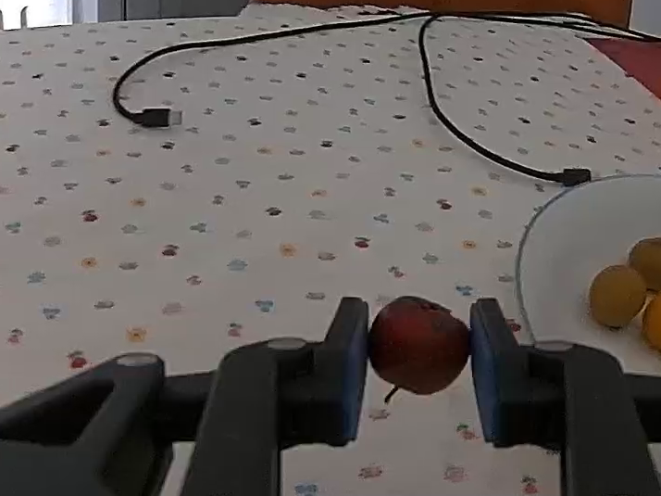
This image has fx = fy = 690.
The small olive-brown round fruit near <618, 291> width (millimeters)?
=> Approx. 28mm
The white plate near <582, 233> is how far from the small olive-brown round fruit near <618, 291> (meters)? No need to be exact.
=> Approx. 0.04m
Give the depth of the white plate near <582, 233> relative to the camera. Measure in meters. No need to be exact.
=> Approx. 0.31m
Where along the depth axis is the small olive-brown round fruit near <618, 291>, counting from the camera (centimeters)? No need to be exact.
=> Approx. 28cm
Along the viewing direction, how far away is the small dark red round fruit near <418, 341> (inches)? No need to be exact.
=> Approx. 5in
